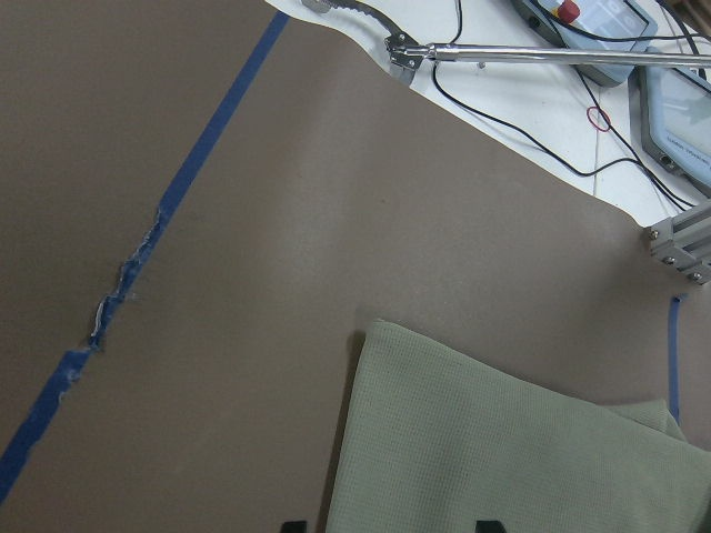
the point at (231, 101) vs the point at (386, 433), which is further away
Reply in plain English.
The point at (231, 101) is the farther one.

How far from the camera would you say the point at (519, 433) is in centimeters? Reply in plain English.
The depth is 33.2 cm.

What's the depth of the point at (706, 476) in this frame in centimeters? Reply in plain English.
I'd say 38.6 cm.

